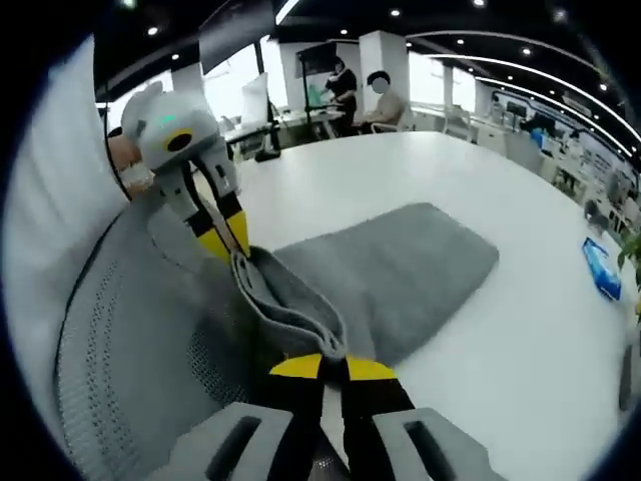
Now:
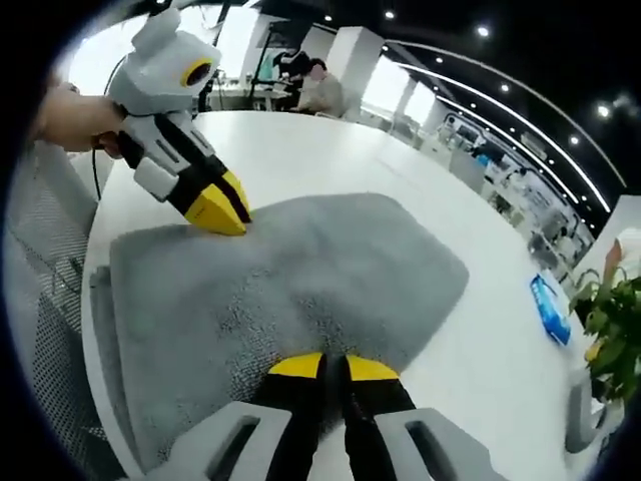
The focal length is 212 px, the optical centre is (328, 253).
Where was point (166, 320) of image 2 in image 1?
[335, 277]
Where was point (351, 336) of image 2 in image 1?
[433, 275]
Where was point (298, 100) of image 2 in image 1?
[353, 117]
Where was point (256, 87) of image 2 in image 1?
[311, 113]
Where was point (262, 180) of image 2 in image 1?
[362, 199]
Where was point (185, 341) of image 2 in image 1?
[348, 285]
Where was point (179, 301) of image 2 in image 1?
[341, 267]
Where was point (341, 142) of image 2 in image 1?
[406, 156]
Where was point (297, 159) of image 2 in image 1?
[380, 179]
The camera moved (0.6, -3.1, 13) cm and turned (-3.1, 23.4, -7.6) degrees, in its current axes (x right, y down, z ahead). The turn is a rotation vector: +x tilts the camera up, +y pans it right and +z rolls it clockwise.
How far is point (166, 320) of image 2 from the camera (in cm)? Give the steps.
Match in image 1: (335, 277)
Lens distortion: too large to triangulate
Depth ≈ 9.6 cm
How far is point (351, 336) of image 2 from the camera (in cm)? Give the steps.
Match in image 1: (433, 275)
Lens distortion: too large to triangulate
Depth ≈ 12.7 cm
